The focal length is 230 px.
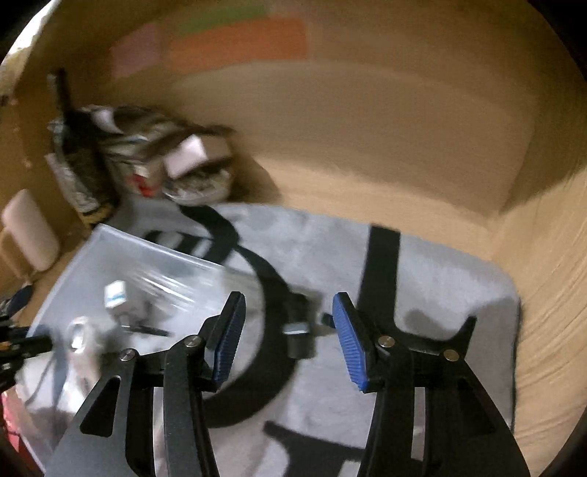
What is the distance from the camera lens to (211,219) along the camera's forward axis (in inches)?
11.41

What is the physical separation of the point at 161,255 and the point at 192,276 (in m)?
0.03

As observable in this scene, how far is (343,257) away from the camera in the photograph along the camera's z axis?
25.1 centimetres

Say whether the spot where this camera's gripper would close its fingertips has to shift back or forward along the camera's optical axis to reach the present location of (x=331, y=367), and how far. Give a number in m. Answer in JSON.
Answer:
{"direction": "forward", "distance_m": 0.041}

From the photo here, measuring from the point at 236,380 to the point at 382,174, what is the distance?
0.29m

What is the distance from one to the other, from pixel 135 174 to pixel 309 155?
10.25 inches

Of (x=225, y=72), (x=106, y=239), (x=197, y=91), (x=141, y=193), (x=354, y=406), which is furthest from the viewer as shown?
(x=141, y=193)

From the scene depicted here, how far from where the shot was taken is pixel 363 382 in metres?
0.06

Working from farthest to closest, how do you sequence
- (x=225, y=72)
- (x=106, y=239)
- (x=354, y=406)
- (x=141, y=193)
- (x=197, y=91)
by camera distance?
(x=141, y=193)
(x=197, y=91)
(x=225, y=72)
(x=106, y=239)
(x=354, y=406)

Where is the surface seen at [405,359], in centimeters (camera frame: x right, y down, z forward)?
(4.0, 4.0, 6.3)

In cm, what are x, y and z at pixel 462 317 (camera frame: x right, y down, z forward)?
(19.2, 8.1, 18.2)

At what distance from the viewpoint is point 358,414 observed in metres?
0.14

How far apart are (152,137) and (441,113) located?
1.221ft

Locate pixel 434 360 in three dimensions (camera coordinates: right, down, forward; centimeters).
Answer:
(5.7, 4.5, 6.5)

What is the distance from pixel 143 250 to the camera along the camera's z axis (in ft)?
0.57

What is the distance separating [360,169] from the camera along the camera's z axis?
11.29 inches

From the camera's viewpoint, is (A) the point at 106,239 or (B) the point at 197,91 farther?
(B) the point at 197,91

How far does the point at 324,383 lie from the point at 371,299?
9.6 cm

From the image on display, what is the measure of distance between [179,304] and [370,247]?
22.3cm

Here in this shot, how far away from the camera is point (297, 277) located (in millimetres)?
236

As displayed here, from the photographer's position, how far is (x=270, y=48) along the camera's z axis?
8.03 inches

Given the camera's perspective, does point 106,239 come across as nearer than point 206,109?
Yes

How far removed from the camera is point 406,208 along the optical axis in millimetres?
299

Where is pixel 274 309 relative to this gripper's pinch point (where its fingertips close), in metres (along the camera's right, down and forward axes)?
(-0.014, 0.027, 0.082)

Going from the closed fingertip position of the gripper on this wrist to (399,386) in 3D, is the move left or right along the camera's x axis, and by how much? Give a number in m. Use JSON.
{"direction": "right", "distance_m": 0.033}

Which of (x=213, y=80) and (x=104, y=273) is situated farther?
(x=213, y=80)

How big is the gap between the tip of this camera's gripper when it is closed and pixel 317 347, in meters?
0.08
